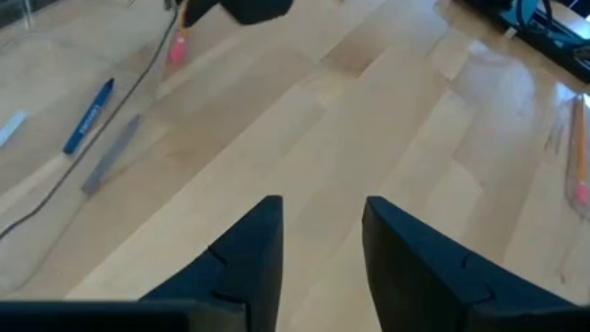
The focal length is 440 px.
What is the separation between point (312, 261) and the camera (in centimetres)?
38.4

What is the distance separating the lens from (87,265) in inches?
12.84

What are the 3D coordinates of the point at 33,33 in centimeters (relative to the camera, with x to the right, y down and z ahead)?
(-25.6, -13.0, 41.2)

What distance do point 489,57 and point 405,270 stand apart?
24.56 inches

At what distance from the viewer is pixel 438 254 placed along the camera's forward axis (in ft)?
0.249

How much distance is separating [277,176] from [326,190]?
49 millimetres

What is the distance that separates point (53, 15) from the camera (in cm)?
43.0

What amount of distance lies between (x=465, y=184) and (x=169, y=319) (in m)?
0.489

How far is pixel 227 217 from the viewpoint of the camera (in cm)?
38.0

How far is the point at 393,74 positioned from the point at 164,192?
318 mm

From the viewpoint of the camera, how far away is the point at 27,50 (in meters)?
0.401

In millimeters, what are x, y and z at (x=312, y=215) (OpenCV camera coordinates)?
(16, 45, 407)

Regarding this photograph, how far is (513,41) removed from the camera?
0.662 meters

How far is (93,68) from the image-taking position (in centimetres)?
41.3

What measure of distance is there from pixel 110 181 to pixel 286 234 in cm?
15.8

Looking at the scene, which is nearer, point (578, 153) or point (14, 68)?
point (14, 68)

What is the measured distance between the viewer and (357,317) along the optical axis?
0.371 m

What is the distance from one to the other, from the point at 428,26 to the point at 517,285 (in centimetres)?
61.0

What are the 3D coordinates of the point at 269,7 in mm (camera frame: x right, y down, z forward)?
(-21, -129, 351)

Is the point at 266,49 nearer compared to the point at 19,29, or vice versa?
the point at 19,29

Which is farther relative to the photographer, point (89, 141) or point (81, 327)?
point (89, 141)

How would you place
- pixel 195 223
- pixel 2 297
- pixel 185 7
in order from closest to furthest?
pixel 2 297
pixel 195 223
pixel 185 7

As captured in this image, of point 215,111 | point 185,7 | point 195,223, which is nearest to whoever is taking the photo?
point 195,223
